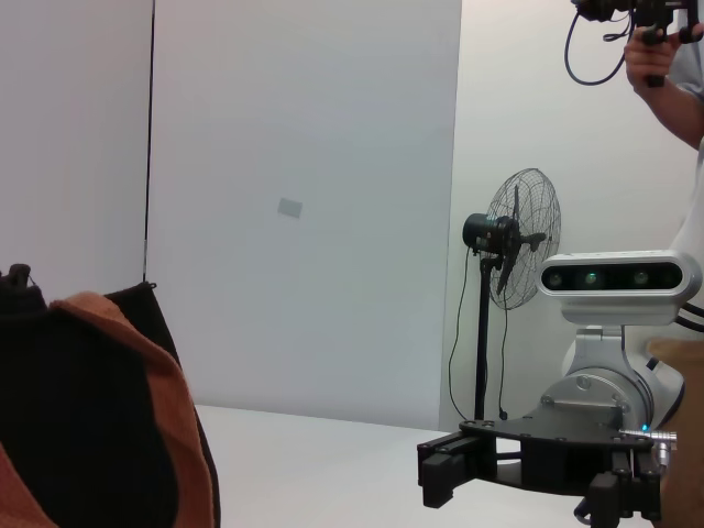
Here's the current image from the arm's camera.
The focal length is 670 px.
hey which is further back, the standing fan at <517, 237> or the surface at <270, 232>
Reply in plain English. Looking at the standing fan at <517, 237> and the surface at <270, 232>, the one further back is the standing fan at <517, 237>.
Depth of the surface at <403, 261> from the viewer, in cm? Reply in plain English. The distance between the lens and the surface at <403, 261> is 82.1 centimetres.
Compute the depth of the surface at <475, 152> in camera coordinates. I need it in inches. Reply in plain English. Along the camera's viewing axis, the surface at <475, 152> is 100.7 inches out.
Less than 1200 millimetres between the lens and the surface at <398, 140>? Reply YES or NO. YES
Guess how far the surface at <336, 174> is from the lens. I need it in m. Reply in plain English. Measured from the camera, the surface at <336, 174> is 0.832 metres away.
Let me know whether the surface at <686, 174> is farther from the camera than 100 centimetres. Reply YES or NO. YES
